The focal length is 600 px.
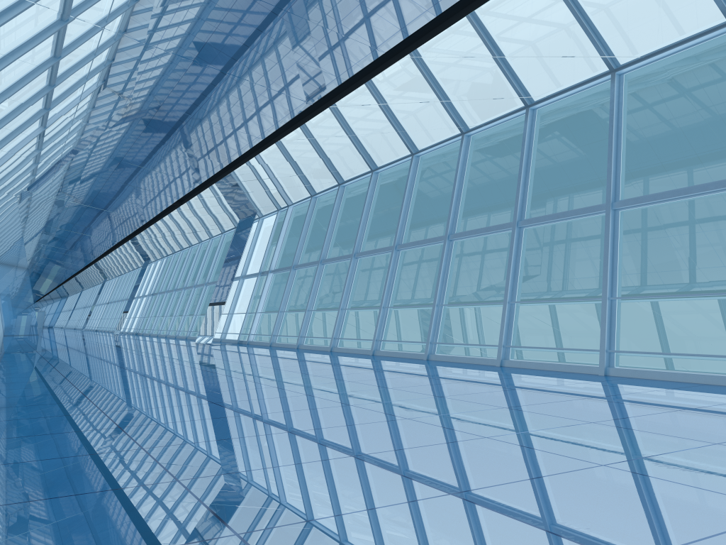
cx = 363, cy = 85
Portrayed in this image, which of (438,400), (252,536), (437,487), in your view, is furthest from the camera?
(438,400)

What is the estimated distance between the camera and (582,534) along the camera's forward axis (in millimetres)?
2219

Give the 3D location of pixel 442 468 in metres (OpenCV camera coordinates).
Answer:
(0.43, 2.05, 3.21)

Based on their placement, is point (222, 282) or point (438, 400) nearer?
point (438, 400)

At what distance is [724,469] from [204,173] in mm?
10718

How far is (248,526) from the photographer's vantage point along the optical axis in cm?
238

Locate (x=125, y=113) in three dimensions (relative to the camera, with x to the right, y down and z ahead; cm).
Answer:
(-394, 46, 995)

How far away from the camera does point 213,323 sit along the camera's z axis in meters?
19.9

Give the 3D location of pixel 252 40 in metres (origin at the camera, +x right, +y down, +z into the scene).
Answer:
(-1.31, -0.52, 7.07)

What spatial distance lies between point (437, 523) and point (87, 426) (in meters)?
3.54

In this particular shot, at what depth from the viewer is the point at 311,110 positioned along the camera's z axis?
9.11 m

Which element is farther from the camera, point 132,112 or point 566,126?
point 566,126

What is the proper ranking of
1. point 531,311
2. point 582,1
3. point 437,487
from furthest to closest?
point 531,311
point 582,1
point 437,487

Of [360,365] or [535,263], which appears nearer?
[360,365]

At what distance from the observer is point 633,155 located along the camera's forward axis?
53322 millimetres

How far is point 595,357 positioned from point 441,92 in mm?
44946

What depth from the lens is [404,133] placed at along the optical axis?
461 inches

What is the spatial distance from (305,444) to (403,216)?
1033 centimetres

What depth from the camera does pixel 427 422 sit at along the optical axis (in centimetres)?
459

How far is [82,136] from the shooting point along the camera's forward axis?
1149cm

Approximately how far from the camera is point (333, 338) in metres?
14.3

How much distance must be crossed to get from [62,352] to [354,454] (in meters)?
15.9

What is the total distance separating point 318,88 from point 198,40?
1.68m
